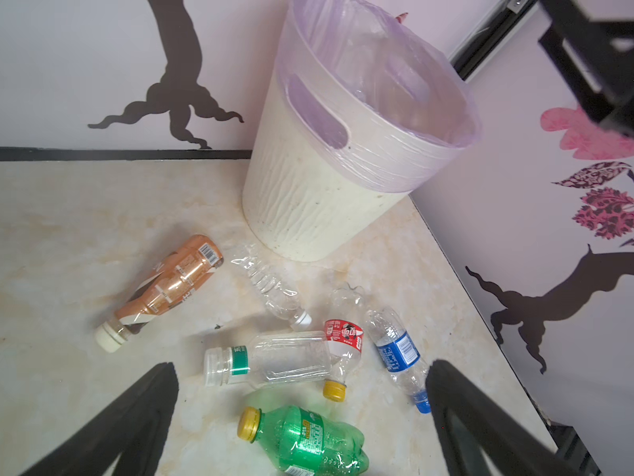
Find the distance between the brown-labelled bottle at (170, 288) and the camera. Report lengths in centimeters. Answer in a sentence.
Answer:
The camera is separated from the brown-labelled bottle at (170, 288) by 32.2 cm.
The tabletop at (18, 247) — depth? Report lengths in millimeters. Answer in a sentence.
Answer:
The camera is separated from the tabletop at (18, 247) by 307 mm.
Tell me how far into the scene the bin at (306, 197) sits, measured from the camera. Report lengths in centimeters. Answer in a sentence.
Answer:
Relative to the camera, the bin at (306, 197) sits at a depth of 34.1 cm.
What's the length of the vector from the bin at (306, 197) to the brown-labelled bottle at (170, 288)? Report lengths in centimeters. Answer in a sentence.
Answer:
A straight line from the bin at (306, 197) to the brown-labelled bottle at (170, 288) would be 20.1 cm long.
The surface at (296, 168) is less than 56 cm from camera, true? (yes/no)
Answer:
yes
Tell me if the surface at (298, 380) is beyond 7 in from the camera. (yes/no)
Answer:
yes
